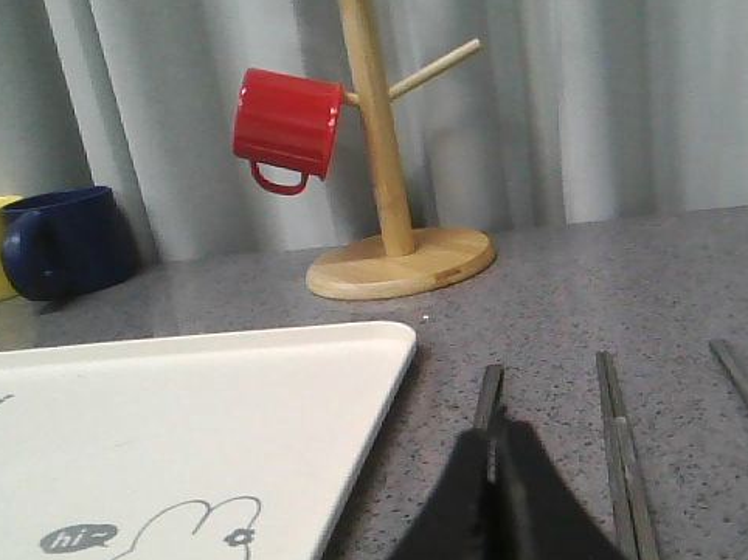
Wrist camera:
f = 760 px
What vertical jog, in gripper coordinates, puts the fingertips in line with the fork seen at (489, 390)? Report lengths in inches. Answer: Down 4.8in.
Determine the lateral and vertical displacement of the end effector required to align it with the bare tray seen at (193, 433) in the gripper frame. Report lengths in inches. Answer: Left 5.9in, then down 5.5in.
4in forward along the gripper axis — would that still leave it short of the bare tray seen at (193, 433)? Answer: Yes.
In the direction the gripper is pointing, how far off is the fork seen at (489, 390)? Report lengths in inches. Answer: 9.7in.
